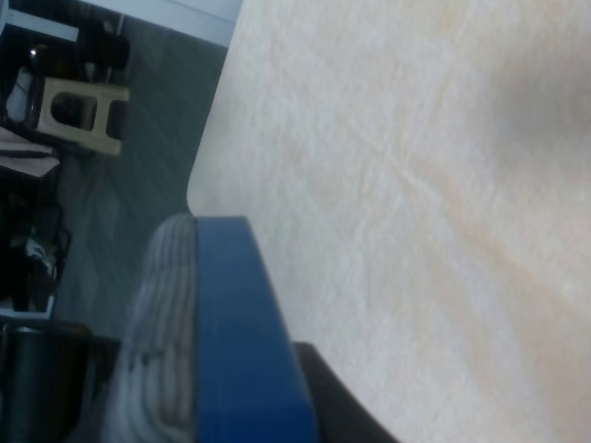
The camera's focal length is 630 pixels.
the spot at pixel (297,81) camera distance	0.567 m.
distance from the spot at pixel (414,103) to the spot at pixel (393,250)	0.099 m.
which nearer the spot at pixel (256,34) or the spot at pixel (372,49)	The spot at pixel (372,49).
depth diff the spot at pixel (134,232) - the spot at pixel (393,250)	2.554 m.
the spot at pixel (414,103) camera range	0.421 m.
